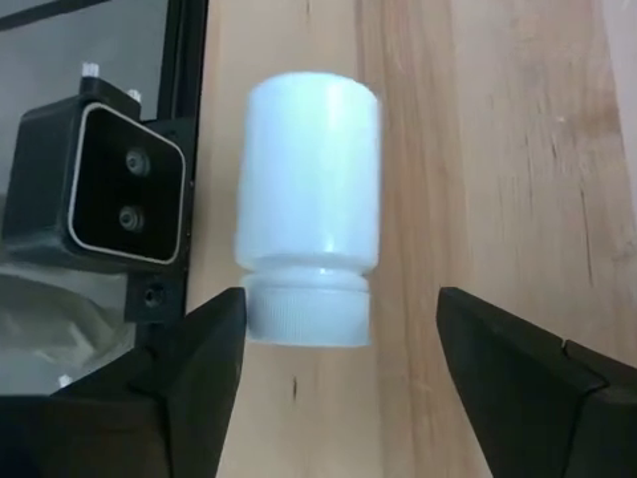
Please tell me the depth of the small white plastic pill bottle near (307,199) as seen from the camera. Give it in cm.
It's about 10.9 cm away.
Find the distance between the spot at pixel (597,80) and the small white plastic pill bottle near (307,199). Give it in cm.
Approximately 9.5 cm.
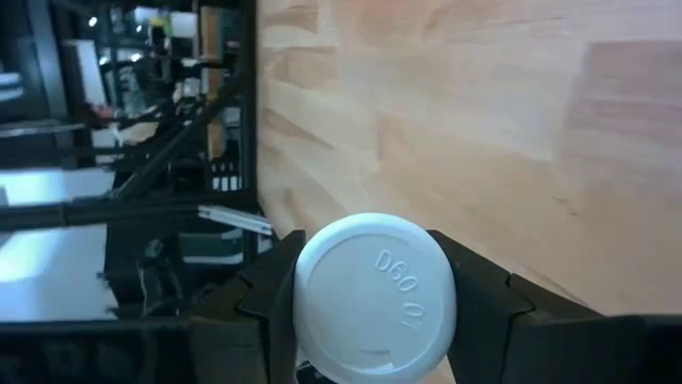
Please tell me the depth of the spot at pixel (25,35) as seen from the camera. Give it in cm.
It's about 264.0 cm away.
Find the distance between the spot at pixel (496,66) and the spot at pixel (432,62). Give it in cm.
Approximately 4.5 cm.
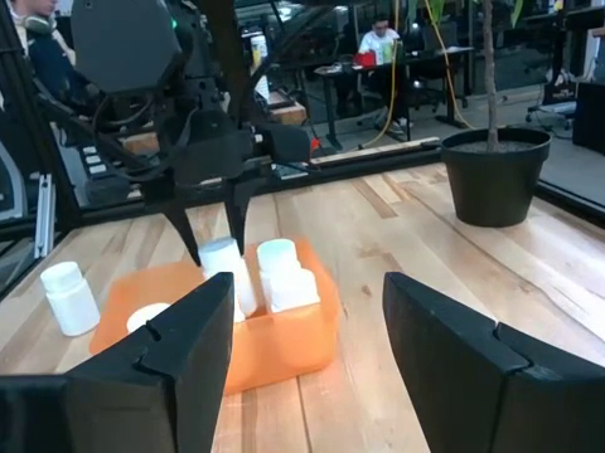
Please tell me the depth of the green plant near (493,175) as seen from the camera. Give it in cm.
It's about 48.1 cm away.
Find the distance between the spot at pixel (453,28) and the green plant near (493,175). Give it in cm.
Approximately 371.9 cm.
